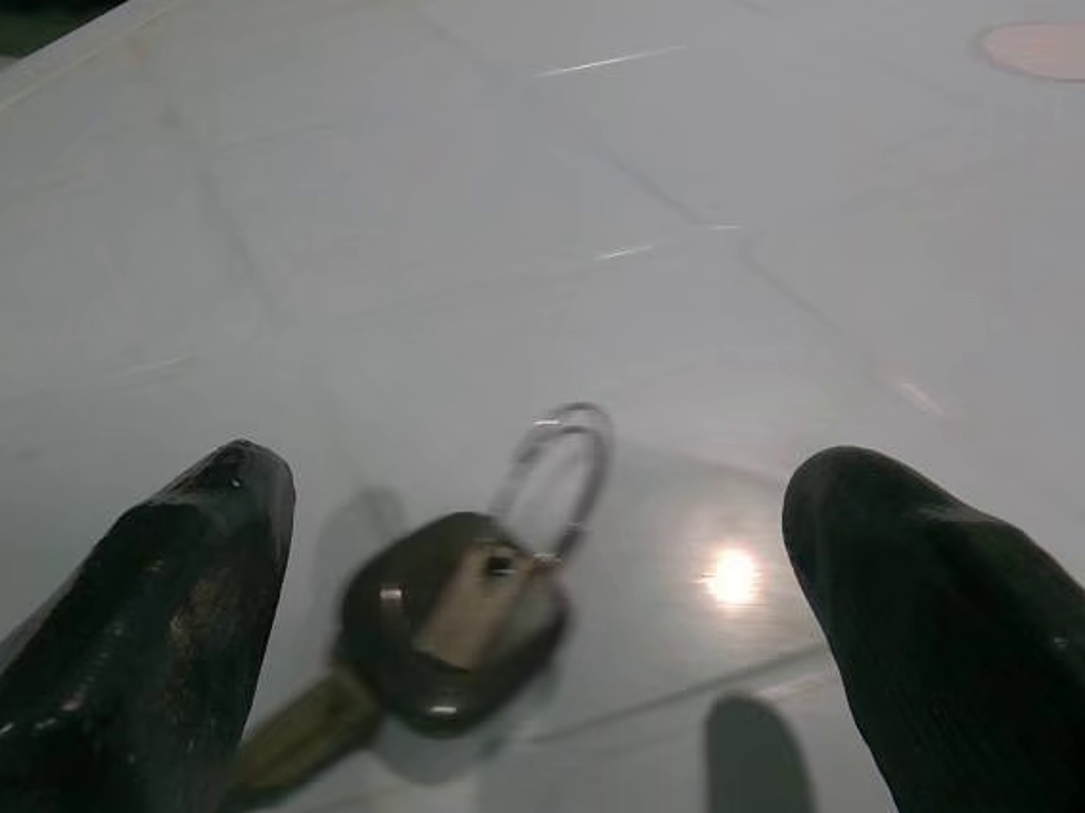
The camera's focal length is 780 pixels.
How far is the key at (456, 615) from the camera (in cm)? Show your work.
Physical size ≈ 7.4 cm
Endpoints: (234, 799), (597, 499)
Apparent size = √((597 - 234)² + (799 - 499)²) = 471 px
Depth = focal length · physical size / apparent size = 780 · 7.4 / 471 = 12.3 cm
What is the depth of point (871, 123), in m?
0.229
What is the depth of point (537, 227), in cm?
20.4
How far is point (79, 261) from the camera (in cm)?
21.1
